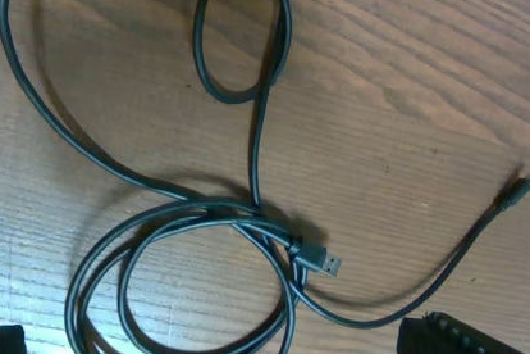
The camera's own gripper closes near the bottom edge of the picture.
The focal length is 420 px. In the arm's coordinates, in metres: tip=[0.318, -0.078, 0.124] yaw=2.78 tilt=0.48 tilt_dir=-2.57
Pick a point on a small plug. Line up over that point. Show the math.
Small plug: pixel (519, 189)
Spot straight below the gripper: (135, 236)
Error right in the picture ≈ 0.263 m
Error up in the picture ≈ 0.023 m
Picture right, in the arm's axes = (cos(yaw), sin(yaw)) = (cos(2.78), sin(2.78)) = (-0.935, 0.354)
Picture up, in the arm's axes = (-sin(yaw), cos(yaw)) = (-0.354, -0.935)
Move = error right · picture right + error up · picture up = 0.263 · (-0.935, 0.354) + 0.023 · (-0.354, -0.935) = (-0.254, 0.072) m
New position = tip + move = (0.318, -0.078) + (-0.254, 0.072) = (0.064, -0.006) m
Length of the move = √((-0.254)² + 0.072²) = 0.264 m
Already lined up (within 0.02 m)? 0.264 ≥ 0.02, so no
